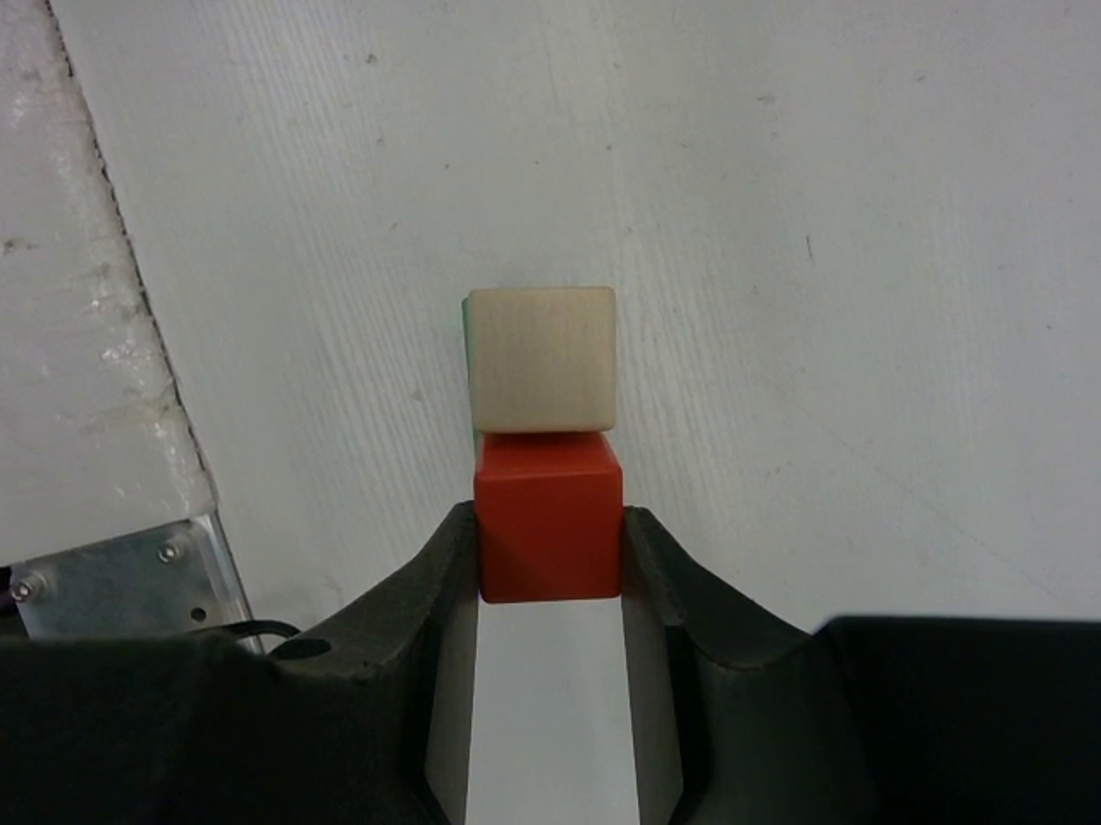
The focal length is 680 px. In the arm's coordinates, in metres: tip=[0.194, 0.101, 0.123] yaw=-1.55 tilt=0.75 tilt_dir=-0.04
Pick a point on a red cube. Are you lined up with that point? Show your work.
Red cube: pixel (547, 516)
Going straight down, the gripper lands at: (558, 504)
Gap right in the picture ≈ -0.003 m
Gap up in the picture ≈ 0.003 m
Picture right, in the arm's axes = (cos(yaw), sin(yaw)) = (cos(-1.55), sin(-1.55)) = (0.021, -1.000)
Picture up, in the arm's axes = (-sin(yaw), cos(yaw)) = (1.000, 0.021)
Move = gap right · picture right + gap up · picture up = -0.003 · (0.021, -1.000) + 0.003 · (1.000, 0.021) = (0.003, 0.003) m
New position = tip + move = (0.194, 0.101) + (0.003, 0.003) = (0.197, 0.104) m
Length of the move = √(0.003² + 0.003²) = 0.004 m
Lined up (within 0.02 m)? 0.004 < 0.02, so yes
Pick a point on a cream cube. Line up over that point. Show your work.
Cream cube: pixel (544, 358)
Going straight down, the gripper lands at: (558, 504)
Gap right in the picture ≈ -0.002 m
Gap up in the picture ≈ 0.032 m
Picture right, in the arm's axes = (cos(yaw), sin(yaw)) = (cos(-1.55), sin(-1.55)) = (0.021, -1.000)
Picture up, in the arm's axes = (-sin(yaw), cos(yaw)) = (1.000, 0.021)
Move = gap right · picture right + gap up · picture up = -0.002 · (0.021, -1.000) + 0.032 · (1.000, 0.021) = (0.032, 0.003) m
New position = tip + move = (0.194, 0.101) + (0.032, 0.003) = (0.226, 0.104) m
Length of the move = √(0.032² + 0.003²) = 0.032 m
Already lined up (within 0.02 m)? 0.032 ≥ 0.02, so no
